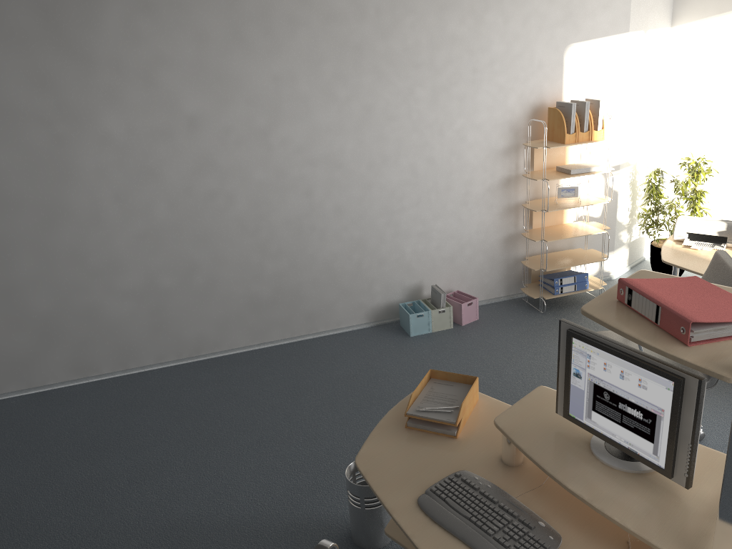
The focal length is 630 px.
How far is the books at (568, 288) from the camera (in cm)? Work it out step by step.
Endpoints: (544, 289), (588, 287)
Physical size ≈ 37.7 cm
Apparent size = √((588 − 544)² + (289 − 287)²) = 44 px
Distance from the camera = focal length × physical size ÷ apparent size = 630 × 37.7 ÷ 44 = 539.8 cm
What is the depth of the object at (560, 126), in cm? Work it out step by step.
Endpoints: (556, 107), (556, 142)
Physical size ≈ 27.4 cm
Apparent size = 142 − 107 = 35 px
Distance from the camera = focal length × physical size ÷ apparent size = 630 × 27.4 ÷ 35 = 493.2 cm
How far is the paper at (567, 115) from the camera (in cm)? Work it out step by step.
Endpoints: (569, 102), (569, 134)
Physical size ≈ 25.1 cm
Apparent size = 134 − 102 = 32 px
Distance from the camera = focal length × physical size ÷ apparent size = 630 × 25.1 ÷ 32 = 494.2 cm
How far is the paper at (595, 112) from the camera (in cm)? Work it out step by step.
Endpoints: (592, 98), (597, 130)
Physical size ≈ 25.4 cm
Apparent size = √((597 − 592)² + (130 − 98)²) = 32 px
Distance from the camera = focal length × physical size ÷ apparent size = 630 × 25.4 ÷ 32 = 500.1 cm
